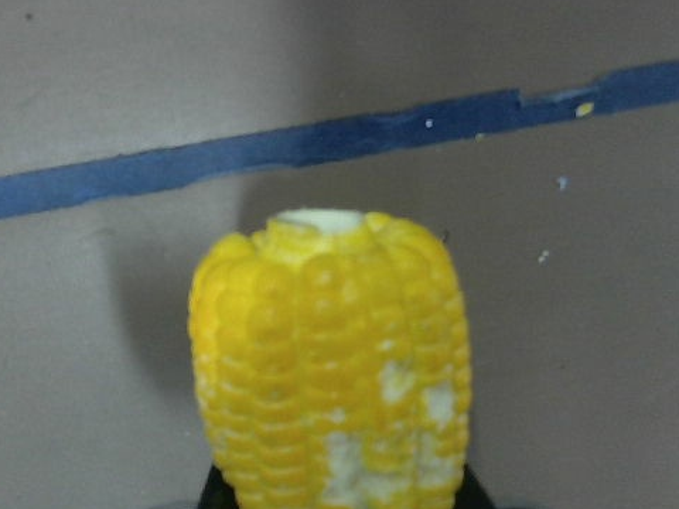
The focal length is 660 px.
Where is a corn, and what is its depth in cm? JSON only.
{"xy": [328, 331], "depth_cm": 10.6}
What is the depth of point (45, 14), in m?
0.153
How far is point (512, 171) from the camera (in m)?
0.167
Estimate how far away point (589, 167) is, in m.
0.167
